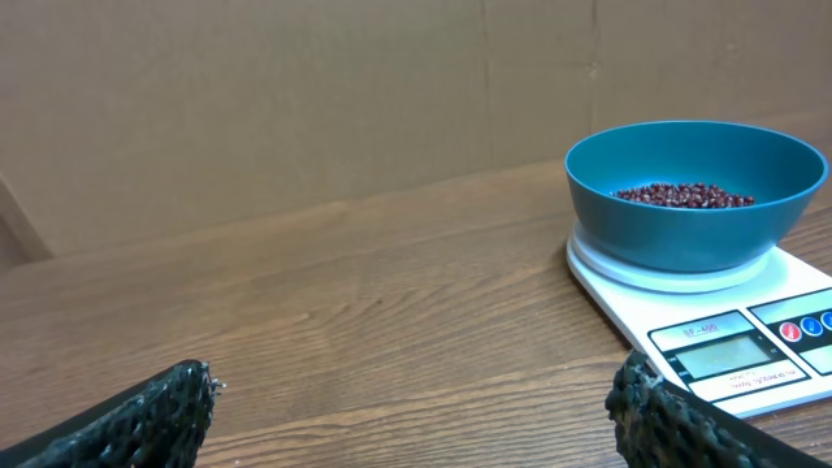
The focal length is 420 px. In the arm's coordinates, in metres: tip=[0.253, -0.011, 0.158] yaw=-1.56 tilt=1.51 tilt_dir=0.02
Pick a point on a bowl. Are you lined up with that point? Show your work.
Bowl: pixel (746, 157)
Going straight down, the gripper lands: below the image
Offset right in the image ≈ 0.262 m
Offset up in the image ≈ 0.268 m
Image right, in the arm's axes = (cos(yaw), sin(yaw)) = (cos(-1.56), sin(-1.56)) = (0.011, -1.000)
Image up, in the arm's axes = (-sin(yaw), cos(yaw)) = (1.000, 0.011)
Move = offset right × image right + offset up × image up = 0.262 × (0.011, -1.000) + 0.268 × (1.000, 0.011) = (0.271, -0.259) m
New position = tip + move = (0.253, -0.011) + (0.271, -0.259) = (0.524, -0.270) m
Length of the move = √(0.271² + (-0.259)²) = 0.375 m
Lined up (within 0.02 m)? 0.375 ≥ 0.02, so no
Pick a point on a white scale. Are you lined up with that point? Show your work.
White scale: pixel (729, 329)
Going straight down, the gripper lands: below the image
Offset right in the image ≈ 0.187 m
Offset up in the image ≈ 0.145 m
Image right, in the arm's axes = (cos(yaw), sin(yaw)) = (cos(-1.56), sin(-1.56)) = (0.011, -1.000)
Image up, in the arm's axes = (-sin(yaw), cos(yaw)) = (1.000, 0.011)
Move = offset right × image right + offset up × image up = 0.187 × (0.011, -1.000) + 0.145 × (1.000, 0.011) = (0.147, -0.185) m
New position = tip + move = (0.253, -0.011) + (0.147, -0.185) = (0.400, -0.196) m
Length of the move = √(0.147² + (-0.185)²) = 0.236 m
Lined up (within 0.02 m)? 0.236 ≥ 0.02, so no
